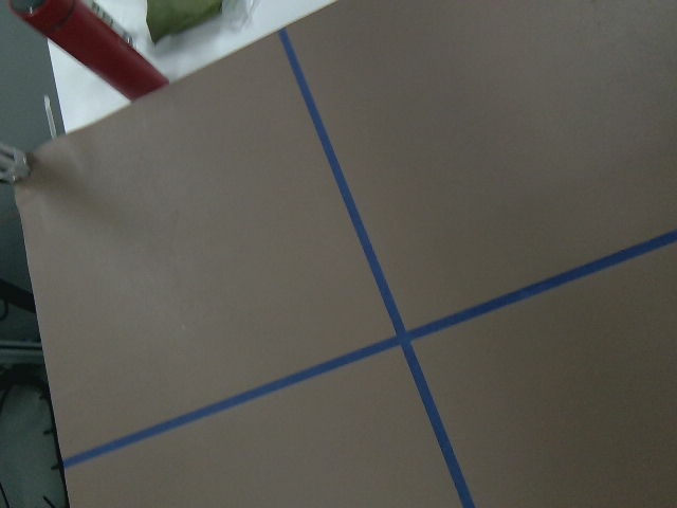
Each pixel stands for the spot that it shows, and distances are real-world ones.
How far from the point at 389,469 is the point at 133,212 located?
0.38 m

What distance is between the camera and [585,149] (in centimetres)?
45.6

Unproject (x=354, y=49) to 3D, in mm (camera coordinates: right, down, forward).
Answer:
(17, -225, 532)

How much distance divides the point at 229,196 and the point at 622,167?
38.5 cm

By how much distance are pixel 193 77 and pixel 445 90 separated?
0.29 m

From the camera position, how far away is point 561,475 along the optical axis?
0.41m

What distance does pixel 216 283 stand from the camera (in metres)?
0.51

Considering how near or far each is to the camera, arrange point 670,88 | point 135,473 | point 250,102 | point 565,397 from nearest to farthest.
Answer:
1. point 565,397
2. point 670,88
3. point 135,473
4. point 250,102

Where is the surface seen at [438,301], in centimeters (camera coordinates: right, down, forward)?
(9.2, 4.1, 45.8)

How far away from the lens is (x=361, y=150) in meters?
0.51

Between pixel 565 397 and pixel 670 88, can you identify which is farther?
pixel 670 88

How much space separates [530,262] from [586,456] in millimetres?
168

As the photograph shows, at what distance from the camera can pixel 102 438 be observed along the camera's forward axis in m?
0.50

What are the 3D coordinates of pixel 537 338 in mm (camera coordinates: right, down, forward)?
(174, 71, 432)

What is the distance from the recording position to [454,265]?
18.17 inches

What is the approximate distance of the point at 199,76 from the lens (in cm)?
56.9

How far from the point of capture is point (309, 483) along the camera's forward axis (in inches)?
17.71

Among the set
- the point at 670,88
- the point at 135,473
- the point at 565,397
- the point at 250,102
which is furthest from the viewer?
the point at 250,102

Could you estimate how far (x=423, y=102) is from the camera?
0.50m

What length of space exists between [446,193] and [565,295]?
0.14 metres

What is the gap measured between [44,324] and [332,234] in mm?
339

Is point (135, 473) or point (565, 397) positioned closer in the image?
point (565, 397)
